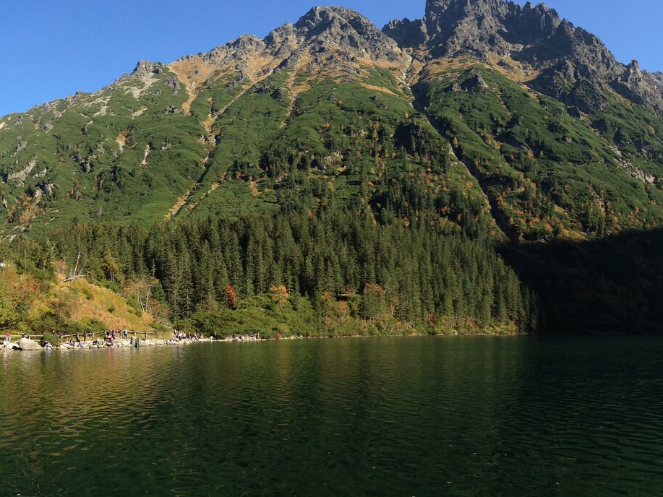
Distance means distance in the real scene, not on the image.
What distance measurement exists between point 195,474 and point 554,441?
693 inches

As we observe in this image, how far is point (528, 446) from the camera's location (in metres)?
29.9

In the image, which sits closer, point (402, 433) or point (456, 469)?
point (456, 469)

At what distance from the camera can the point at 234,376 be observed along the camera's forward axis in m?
59.7

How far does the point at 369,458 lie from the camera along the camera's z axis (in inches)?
1056

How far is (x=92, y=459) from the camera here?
83.2 feet

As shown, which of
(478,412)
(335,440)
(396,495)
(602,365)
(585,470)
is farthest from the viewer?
(602,365)

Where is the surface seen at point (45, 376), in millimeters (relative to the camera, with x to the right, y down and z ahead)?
(-26818, 11941, 55681)

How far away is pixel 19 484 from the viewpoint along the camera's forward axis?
21.4m

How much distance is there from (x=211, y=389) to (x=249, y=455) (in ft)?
75.3

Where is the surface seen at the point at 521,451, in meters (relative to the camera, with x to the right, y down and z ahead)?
(8.31, 9.09, 28.82)

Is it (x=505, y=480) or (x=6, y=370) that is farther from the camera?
(x=6, y=370)

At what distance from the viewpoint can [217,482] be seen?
73.5ft

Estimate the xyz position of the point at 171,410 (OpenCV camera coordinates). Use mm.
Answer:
(-10191, 10238, 38364)

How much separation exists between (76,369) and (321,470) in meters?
46.8

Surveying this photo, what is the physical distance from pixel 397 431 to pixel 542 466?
8.26m

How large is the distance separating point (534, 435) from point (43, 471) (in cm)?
2321

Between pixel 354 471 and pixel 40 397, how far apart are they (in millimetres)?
27633

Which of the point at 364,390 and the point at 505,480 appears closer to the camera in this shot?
the point at 505,480

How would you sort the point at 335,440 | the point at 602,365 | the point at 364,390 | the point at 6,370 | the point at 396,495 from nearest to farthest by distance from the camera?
the point at 396,495 → the point at 335,440 → the point at 364,390 → the point at 6,370 → the point at 602,365

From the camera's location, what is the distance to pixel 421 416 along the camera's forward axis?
123 feet

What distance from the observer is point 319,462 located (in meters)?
25.9

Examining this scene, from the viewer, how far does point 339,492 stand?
71.3 ft
